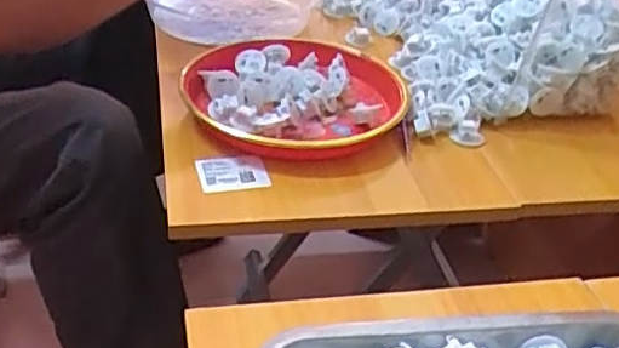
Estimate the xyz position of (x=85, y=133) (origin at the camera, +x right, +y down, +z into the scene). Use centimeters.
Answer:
(-20.9, -3.7, 66.3)

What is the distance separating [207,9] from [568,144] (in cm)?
45.5

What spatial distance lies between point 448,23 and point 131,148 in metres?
0.417

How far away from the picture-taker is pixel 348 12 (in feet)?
3.156

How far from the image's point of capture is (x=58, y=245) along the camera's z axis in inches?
28.20

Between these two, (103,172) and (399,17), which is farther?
(399,17)

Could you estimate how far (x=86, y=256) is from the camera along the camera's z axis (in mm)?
730

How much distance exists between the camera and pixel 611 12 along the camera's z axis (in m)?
0.770

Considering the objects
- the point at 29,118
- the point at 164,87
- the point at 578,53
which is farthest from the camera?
the point at 164,87

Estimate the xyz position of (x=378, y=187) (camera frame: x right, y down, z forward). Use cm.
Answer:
(6.5, 1.3, 68.5)

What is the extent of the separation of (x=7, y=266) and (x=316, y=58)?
701 millimetres

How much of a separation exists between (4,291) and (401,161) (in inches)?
32.08

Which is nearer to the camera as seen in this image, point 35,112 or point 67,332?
point 35,112

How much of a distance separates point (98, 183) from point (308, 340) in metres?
0.328

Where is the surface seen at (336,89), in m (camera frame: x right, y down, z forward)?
(0.027, -0.086, 0.737)

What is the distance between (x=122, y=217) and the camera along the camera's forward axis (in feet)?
2.296

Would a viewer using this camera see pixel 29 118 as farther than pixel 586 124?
No

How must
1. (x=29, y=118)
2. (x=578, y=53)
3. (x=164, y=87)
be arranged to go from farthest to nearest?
(x=164, y=87), (x=578, y=53), (x=29, y=118)

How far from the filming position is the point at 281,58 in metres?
0.789

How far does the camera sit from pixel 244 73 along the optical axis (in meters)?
0.747

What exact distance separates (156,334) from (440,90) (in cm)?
41.1

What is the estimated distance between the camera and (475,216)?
2.033ft

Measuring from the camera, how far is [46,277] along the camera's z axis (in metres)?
0.746
